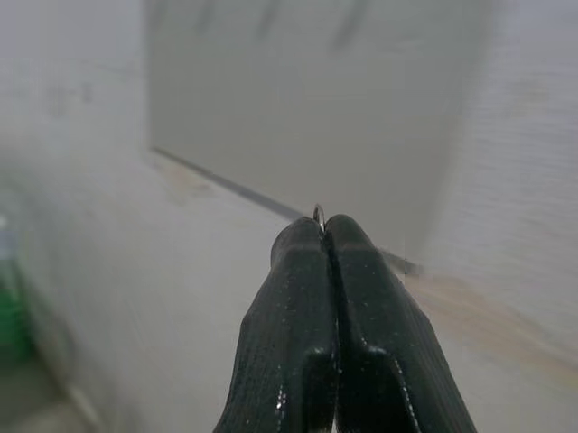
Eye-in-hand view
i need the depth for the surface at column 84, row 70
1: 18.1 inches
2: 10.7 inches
1
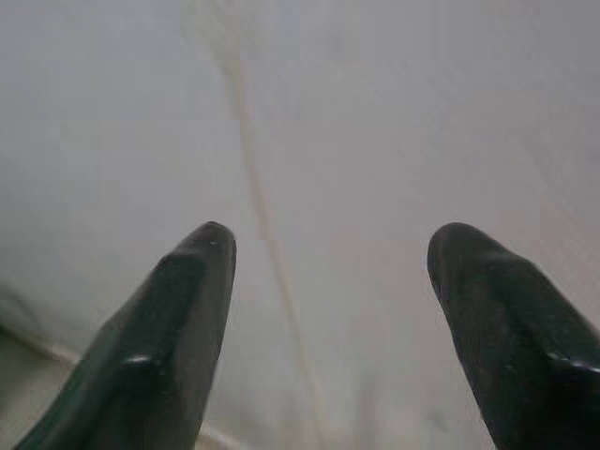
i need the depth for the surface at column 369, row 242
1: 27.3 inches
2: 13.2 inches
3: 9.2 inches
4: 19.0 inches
3
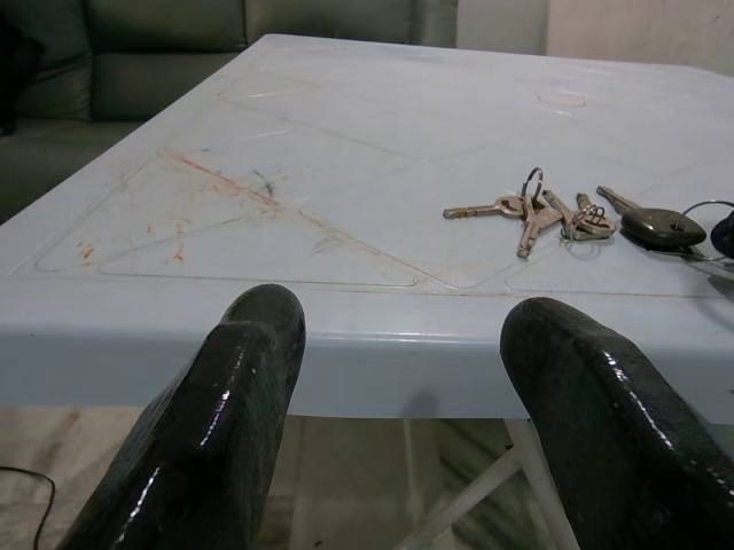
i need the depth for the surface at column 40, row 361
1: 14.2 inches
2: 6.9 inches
2
